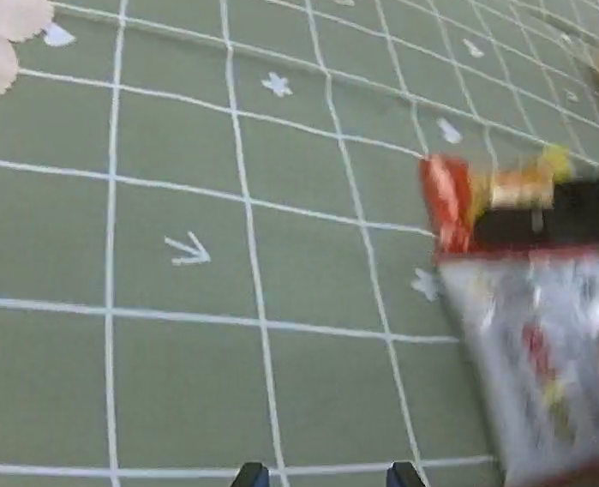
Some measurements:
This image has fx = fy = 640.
Between the point at column 305, row 15 and the point at column 56, row 57, the one that lies farther from the camera is the point at column 305, row 15.
Comparing the point at column 498, row 91 and the point at column 489, row 382, the more distant object is the point at column 498, row 91.
Comparing the point at column 194, row 393 with the point at column 511, row 1, the nearer to the camera is the point at column 194, row 393.
Relative to the camera, the point at column 562, row 462 sits at a depth of 21.6 cm.
A string stretched from the point at column 498, row 91 to the point at column 562, row 462 would measure 24.5 cm.
